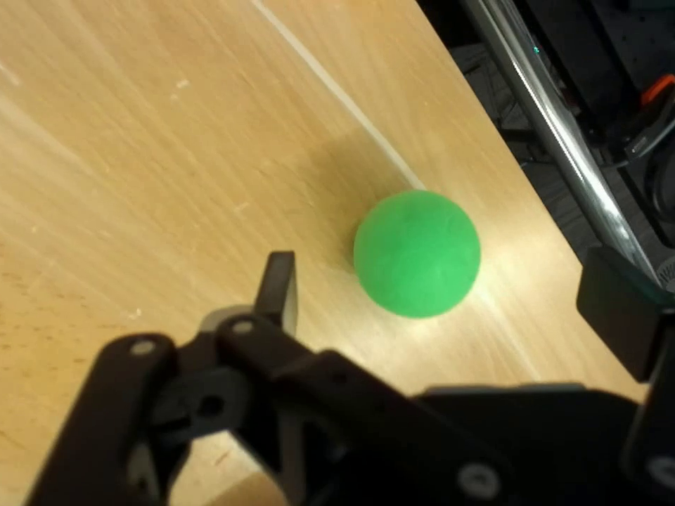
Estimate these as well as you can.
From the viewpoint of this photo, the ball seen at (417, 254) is 22.3 centimetres away.
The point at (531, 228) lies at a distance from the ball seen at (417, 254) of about 11.7 centimetres.
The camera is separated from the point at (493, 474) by 6.6 centimetres.
